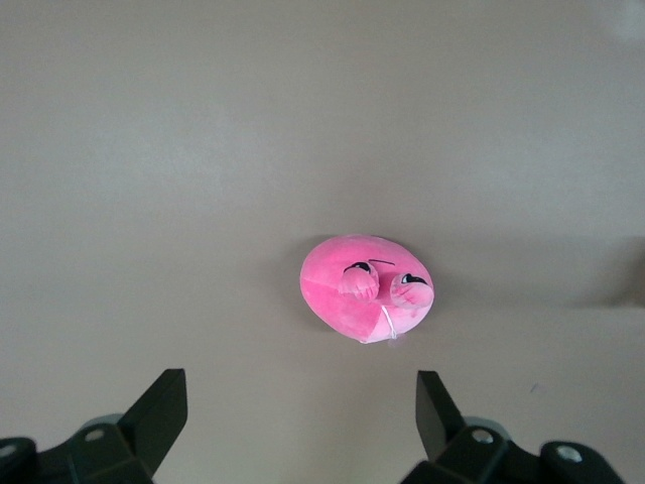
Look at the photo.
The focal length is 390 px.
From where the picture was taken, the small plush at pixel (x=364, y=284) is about 45 cm away.
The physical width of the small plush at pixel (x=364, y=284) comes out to 17 cm.
